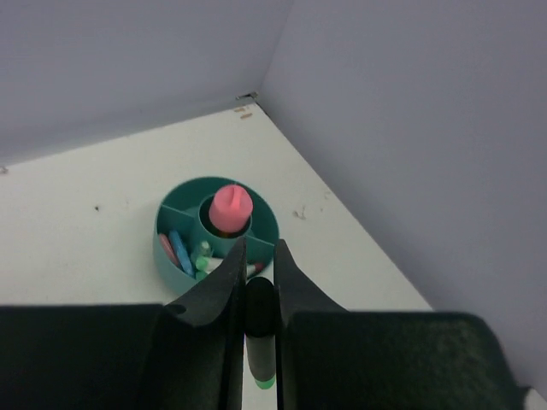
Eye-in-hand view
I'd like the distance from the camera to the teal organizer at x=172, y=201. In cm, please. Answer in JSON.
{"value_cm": 40.6}
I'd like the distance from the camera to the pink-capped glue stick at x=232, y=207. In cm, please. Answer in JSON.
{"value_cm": 34.1}
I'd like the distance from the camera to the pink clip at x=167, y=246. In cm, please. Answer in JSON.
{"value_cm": 38.3}
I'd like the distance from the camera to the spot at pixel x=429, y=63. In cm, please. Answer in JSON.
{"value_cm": 46.6}
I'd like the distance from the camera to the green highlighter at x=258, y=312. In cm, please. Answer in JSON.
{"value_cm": 10.8}
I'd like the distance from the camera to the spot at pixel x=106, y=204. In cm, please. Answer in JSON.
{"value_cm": 46.0}
